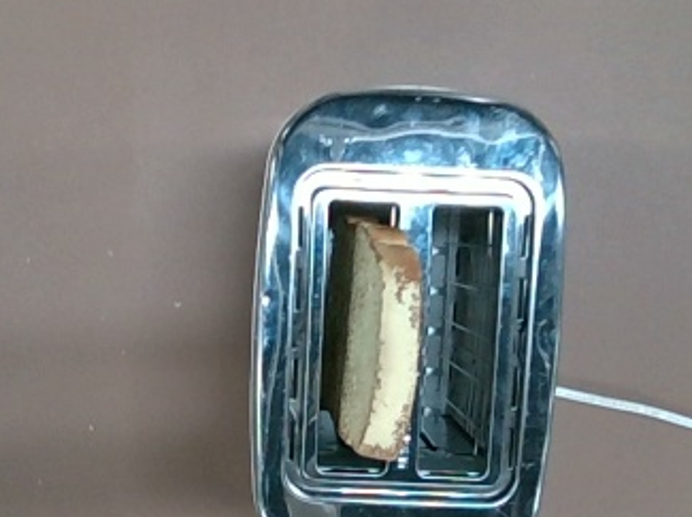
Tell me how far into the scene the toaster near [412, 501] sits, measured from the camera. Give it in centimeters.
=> 41.5
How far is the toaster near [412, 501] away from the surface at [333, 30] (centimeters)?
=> 32.9
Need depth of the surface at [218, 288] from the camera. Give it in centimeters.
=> 58.1
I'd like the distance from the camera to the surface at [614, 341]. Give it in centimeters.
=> 60.3
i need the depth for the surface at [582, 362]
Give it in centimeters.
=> 60.2
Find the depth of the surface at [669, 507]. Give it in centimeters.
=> 61.0
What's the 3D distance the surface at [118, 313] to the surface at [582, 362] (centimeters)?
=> 33.5
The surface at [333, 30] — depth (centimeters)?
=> 58.2
